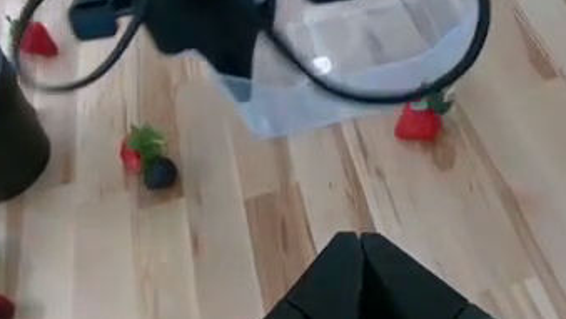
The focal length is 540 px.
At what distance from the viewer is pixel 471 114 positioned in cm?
40.3

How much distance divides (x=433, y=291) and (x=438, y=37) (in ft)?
1.345

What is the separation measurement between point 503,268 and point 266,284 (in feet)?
0.506

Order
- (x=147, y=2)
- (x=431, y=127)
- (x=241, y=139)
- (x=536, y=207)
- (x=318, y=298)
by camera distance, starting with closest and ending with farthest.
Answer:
(x=318, y=298)
(x=147, y=2)
(x=536, y=207)
(x=431, y=127)
(x=241, y=139)

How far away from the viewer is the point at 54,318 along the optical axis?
38.1 centimetres

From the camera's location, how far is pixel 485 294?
0.327m

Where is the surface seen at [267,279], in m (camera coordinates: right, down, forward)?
(-0.010, 0.081, 0.364)

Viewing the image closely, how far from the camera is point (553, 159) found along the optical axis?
368mm

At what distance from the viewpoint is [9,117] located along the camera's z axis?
407 mm

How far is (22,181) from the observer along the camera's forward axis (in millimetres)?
445

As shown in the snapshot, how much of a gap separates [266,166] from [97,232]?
0.136 meters

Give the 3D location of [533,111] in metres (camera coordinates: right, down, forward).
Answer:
(0.188, -0.036, 0.393)

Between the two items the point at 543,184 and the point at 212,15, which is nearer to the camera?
the point at 212,15

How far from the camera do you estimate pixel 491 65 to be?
0.425 metres

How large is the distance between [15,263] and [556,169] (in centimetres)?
39.9

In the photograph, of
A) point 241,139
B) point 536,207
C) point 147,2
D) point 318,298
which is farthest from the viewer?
point 241,139

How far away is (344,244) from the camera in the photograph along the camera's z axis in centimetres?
9.9

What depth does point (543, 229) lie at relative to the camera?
13.42 inches

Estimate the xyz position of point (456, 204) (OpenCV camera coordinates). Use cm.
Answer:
(12.0, 3.1, 36.4)

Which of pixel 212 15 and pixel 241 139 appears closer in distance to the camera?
pixel 212 15

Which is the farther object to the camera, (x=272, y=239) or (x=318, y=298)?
(x=272, y=239)

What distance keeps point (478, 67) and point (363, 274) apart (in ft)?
1.252

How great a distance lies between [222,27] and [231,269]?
16.5 cm
